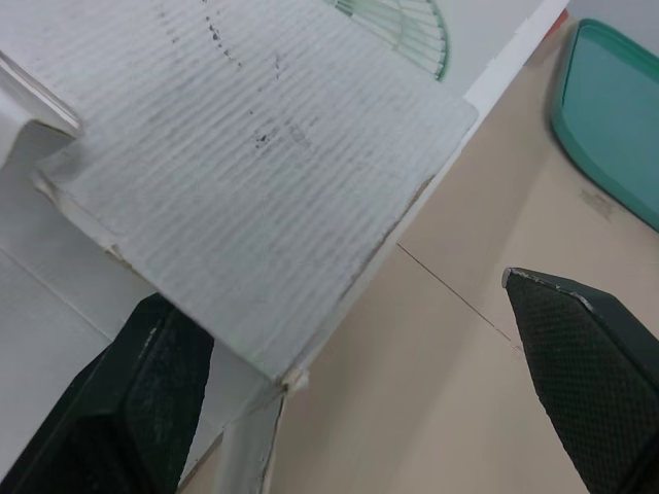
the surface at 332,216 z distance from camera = 7.6 centimetres
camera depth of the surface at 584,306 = 7.0 centimetres
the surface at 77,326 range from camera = 13.7 centimetres
